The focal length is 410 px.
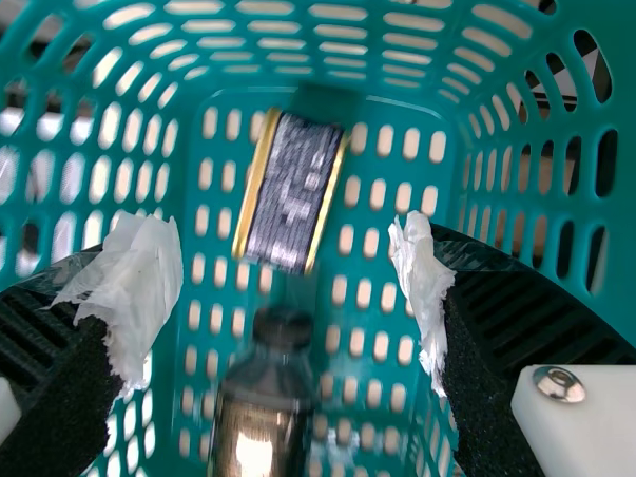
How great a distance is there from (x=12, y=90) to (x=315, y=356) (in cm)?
24.3

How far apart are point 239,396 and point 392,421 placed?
12.7 centimetres

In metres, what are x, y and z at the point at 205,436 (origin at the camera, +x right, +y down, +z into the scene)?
(-0.092, 0.161, 0.334)

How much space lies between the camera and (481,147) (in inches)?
9.49

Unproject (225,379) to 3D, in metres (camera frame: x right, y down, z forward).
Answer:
(-0.060, 0.091, 0.265)

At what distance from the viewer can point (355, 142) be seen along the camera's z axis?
285 mm

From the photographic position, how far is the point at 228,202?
0.303 meters

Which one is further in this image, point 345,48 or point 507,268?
point 345,48

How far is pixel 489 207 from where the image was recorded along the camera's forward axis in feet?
0.742

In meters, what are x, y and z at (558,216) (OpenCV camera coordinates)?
(0.095, -0.009, 0.163)

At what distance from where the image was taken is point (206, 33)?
0.215m

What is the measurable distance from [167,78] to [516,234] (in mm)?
222

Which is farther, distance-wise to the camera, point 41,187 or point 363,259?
point 363,259

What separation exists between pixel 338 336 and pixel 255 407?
0.084 m

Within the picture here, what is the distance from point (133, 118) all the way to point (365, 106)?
14.9 centimetres

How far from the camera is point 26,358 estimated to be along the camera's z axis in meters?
0.077

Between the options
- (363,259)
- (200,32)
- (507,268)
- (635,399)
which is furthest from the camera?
(363,259)

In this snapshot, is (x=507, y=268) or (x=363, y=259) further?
(x=363, y=259)

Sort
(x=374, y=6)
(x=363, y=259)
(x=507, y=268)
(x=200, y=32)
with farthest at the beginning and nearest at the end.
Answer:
1. (x=363, y=259)
2. (x=200, y=32)
3. (x=374, y=6)
4. (x=507, y=268)

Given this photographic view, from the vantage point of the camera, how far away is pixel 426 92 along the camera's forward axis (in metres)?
0.257

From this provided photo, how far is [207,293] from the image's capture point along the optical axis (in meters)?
0.316

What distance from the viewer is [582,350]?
7.8 centimetres

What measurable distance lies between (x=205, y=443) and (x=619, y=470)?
0.338 m
